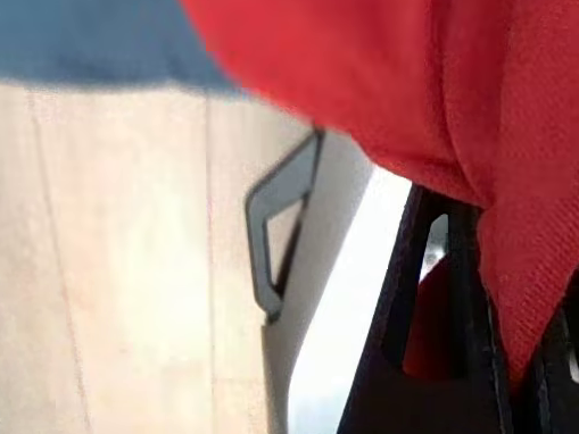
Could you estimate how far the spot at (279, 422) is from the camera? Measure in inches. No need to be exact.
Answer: 32 in.
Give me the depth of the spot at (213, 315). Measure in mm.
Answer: 1107 mm.
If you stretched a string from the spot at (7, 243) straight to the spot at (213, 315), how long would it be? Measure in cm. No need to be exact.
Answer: 29 cm.
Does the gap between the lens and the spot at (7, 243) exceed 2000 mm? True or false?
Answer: False.
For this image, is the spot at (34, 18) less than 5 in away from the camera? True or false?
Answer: False.
